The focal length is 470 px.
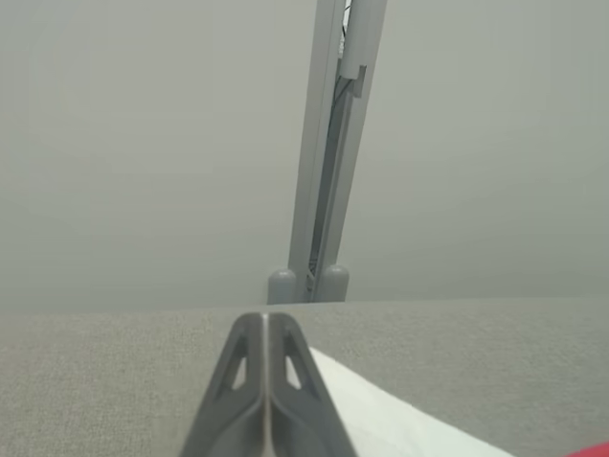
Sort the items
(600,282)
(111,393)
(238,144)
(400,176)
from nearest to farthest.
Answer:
(111,393) → (238,144) → (400,176) → (600,282)

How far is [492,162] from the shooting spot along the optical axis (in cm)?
63.8

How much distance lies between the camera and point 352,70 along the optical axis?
55.6 cm

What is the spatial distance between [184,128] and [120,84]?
3.04 inches

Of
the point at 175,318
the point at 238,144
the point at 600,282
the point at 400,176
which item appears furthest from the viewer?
the point at 600,282

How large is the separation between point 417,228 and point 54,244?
18.50 inches

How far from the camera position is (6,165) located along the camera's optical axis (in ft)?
1.655

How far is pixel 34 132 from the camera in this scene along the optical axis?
1.633 ft

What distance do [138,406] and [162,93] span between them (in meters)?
0.364

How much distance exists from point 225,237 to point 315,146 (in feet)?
0.515

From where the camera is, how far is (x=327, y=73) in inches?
21.43

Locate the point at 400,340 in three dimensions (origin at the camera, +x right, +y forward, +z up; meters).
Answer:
(0.067, 0.329, -0.079)

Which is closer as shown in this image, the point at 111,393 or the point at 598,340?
the point at 111,393

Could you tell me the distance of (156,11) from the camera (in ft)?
1.569

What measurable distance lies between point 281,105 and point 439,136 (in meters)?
0.202

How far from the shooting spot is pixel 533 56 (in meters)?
0.584

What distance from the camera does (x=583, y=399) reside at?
284mm

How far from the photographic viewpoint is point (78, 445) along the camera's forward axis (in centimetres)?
21.3

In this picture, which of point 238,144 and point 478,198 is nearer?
point 238,144

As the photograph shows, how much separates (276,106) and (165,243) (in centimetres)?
21.3

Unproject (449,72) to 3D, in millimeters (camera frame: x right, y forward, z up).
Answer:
(163, 576, 176)

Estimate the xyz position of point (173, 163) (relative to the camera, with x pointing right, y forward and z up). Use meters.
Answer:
(-0.151, 0.545, 0.074)

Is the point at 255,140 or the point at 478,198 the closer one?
the point at 255,140
